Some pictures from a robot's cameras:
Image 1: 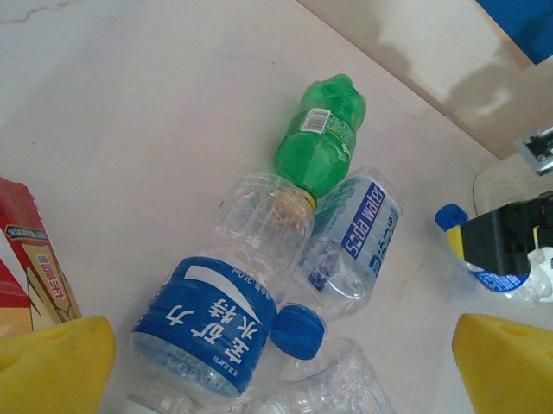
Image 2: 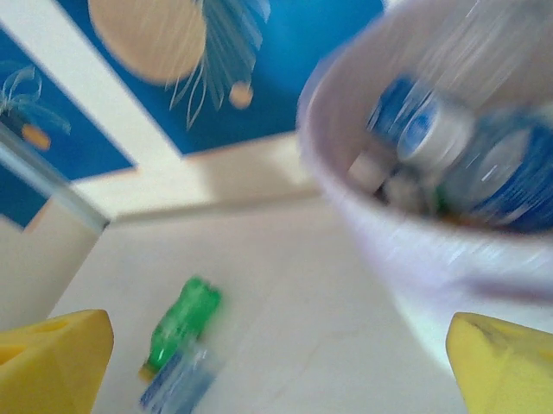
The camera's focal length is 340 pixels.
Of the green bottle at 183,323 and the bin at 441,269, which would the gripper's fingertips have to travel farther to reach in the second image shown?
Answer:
green bottle
